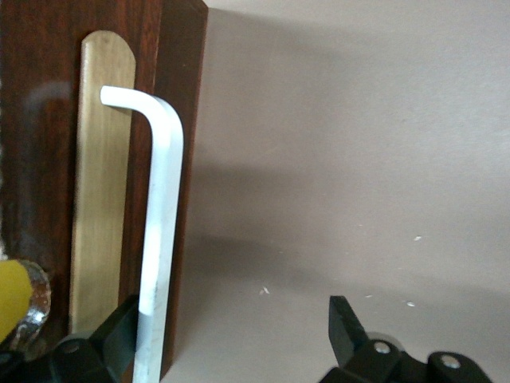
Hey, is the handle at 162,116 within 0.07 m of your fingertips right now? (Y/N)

N

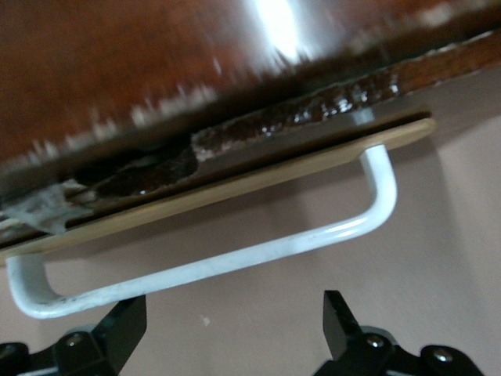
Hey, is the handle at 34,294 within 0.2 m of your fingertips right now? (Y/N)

Y

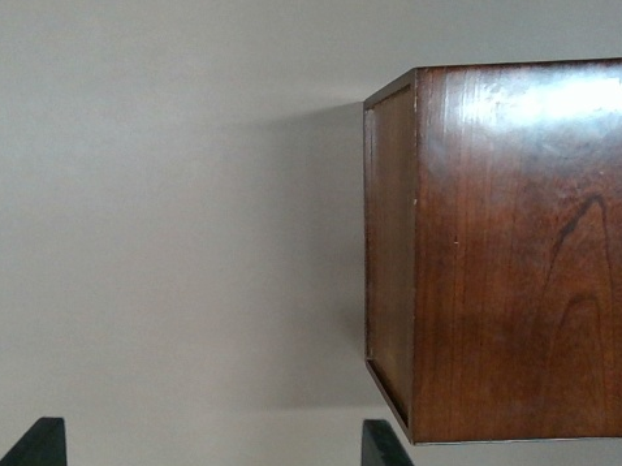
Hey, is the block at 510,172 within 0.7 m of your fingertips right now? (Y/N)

Y

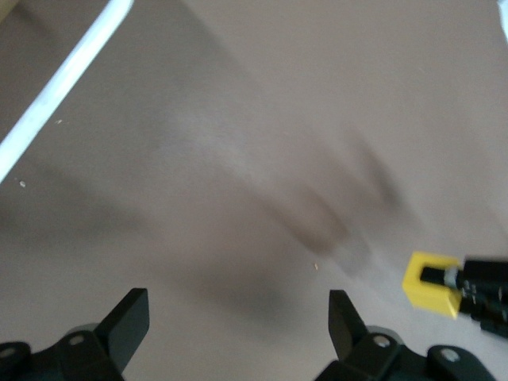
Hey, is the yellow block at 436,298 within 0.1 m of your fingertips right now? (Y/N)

N

